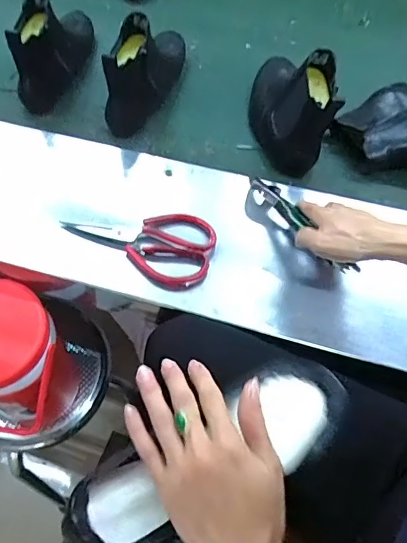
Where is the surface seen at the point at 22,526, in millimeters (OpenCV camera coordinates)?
(-458, 646, 1079)

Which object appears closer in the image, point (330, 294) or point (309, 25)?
point (330, 294)

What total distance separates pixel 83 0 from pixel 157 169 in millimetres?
500

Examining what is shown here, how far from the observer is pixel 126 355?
3.610 ft

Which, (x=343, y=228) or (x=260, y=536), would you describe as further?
(x=343, y=228)

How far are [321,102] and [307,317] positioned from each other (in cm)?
29.4

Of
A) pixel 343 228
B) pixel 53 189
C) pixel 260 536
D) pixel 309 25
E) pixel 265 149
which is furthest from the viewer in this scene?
pixel 309 25

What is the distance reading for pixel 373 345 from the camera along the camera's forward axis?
0.523 meters

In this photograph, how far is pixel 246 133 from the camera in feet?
2.402

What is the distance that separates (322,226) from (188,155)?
0.277 metres

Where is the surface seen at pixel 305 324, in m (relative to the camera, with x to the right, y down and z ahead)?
(0.118, 0.062, 0.532)

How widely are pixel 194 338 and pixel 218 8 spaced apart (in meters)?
0.690

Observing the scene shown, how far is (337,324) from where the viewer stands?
1.763 feet

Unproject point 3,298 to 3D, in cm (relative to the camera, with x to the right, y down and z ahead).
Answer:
(-25.9, 3.5, 56.2)

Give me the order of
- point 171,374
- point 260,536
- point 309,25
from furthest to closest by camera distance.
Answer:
point 309,25, point 171,374, point 260,536

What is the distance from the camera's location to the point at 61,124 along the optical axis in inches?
28.10

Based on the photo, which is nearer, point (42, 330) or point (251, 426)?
point (251, 426)

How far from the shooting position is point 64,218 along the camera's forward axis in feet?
1.967

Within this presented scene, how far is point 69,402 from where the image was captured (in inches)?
29.55

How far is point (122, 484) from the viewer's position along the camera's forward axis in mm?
322

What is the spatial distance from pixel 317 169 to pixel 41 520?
106.1 centimetres

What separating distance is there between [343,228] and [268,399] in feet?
0.682

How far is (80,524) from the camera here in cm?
30.7
